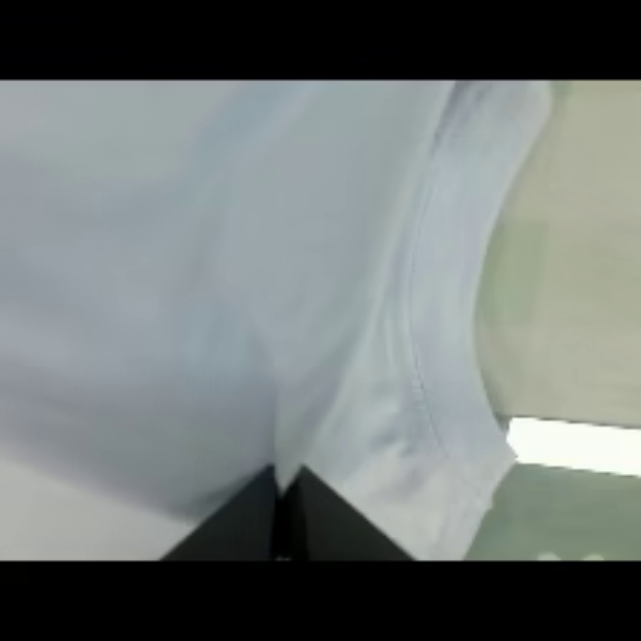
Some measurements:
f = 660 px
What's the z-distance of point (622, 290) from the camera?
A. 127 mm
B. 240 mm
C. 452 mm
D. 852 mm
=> B
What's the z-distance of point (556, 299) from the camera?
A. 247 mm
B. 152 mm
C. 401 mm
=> A
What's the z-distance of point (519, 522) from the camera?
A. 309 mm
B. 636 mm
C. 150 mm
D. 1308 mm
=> A
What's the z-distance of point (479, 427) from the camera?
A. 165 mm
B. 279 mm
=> B
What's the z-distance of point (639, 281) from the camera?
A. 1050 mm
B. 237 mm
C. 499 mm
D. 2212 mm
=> B
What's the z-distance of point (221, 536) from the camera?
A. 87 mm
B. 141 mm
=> B
